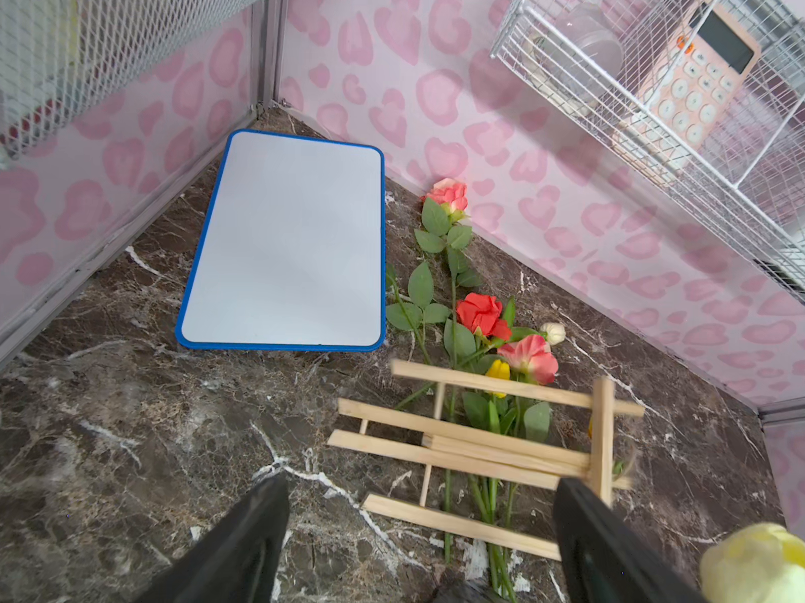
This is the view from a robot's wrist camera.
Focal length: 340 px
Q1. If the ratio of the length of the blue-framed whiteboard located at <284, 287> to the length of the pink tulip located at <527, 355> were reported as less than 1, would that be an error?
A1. Yes

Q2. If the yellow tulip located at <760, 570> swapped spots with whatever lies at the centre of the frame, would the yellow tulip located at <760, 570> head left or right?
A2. Left

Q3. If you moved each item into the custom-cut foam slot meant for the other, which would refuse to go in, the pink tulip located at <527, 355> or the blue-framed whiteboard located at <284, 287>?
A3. The blue-framed whiteboard

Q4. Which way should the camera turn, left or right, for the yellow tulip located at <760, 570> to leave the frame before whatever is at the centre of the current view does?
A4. Left

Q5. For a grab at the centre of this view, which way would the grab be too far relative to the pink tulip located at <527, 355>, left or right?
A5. Left

